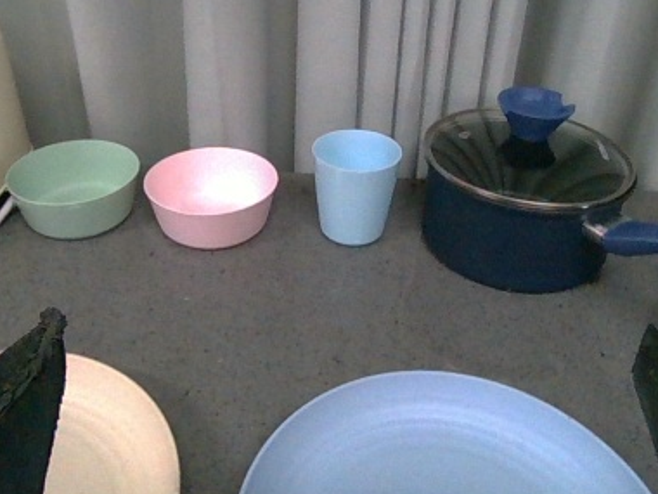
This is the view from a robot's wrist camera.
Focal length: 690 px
1. i need the depth for the cream-beige round plate at [111, 482]
Give it in millimeters. A rough figure will do.
~379mm.
2. How wide is the green bowl where the fingers would close on it? Give it in millimeters. A rough figure will do.
~108mm.
3. Tell me the distance between the camera and the green bowl. Give it in millimeters. A rough figure will do.
~658mm.
